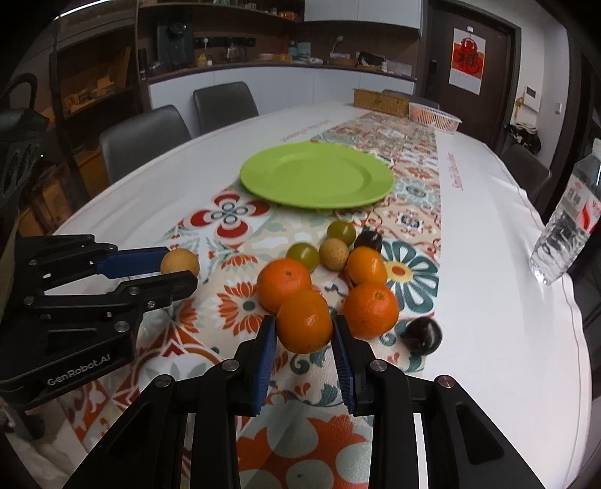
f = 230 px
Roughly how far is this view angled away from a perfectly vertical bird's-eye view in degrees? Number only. 48
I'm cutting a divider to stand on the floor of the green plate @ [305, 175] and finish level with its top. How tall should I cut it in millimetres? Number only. 15
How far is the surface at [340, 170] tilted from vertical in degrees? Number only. 88
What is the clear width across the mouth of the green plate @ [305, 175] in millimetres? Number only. 193
